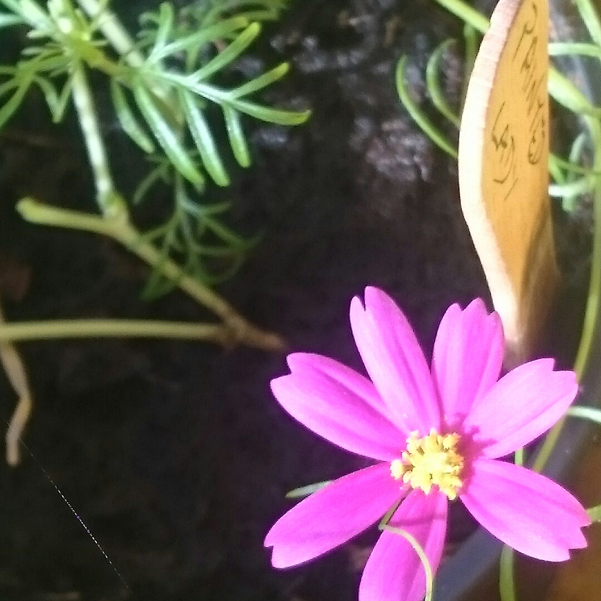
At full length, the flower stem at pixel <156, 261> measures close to 0.057 m.
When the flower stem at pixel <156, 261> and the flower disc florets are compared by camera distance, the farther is the flower stem.
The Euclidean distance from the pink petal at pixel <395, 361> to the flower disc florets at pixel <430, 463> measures 0.015 m.
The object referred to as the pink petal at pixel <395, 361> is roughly 0.022 m long.
